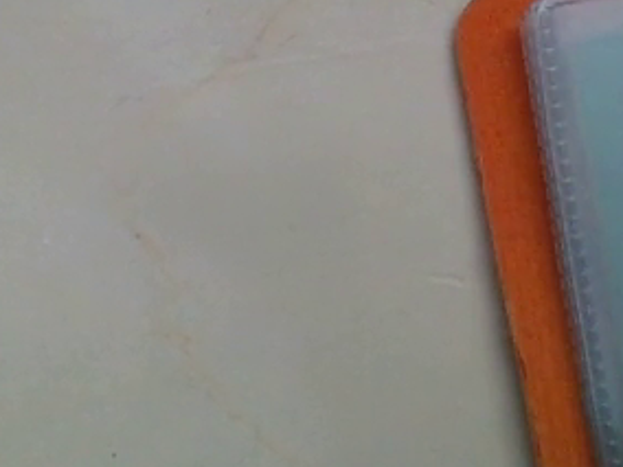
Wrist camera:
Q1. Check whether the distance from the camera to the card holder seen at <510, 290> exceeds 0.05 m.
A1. yes

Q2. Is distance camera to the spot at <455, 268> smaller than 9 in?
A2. yes

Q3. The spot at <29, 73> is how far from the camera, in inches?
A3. 3.9 in

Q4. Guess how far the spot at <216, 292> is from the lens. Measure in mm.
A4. 103 mm

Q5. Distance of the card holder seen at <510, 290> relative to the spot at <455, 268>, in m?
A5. 0.007 m

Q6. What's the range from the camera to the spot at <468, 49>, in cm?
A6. 10.5 cm

